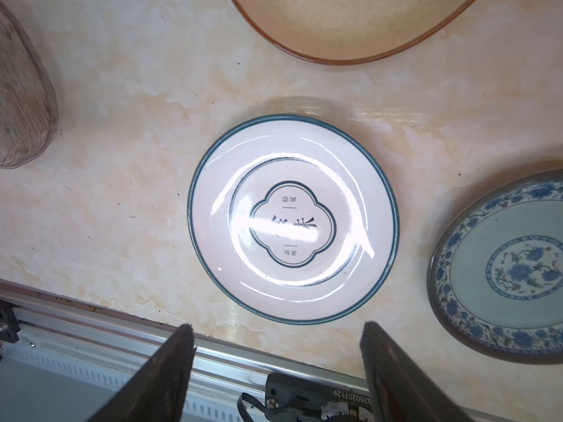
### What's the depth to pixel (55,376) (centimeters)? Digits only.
40.2

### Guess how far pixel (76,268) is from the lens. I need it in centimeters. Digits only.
30.1

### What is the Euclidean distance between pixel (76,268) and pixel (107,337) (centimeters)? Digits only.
10.8

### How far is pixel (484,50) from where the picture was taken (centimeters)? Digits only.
15.0

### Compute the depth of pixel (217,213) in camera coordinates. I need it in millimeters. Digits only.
226

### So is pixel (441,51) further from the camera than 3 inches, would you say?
Yes.

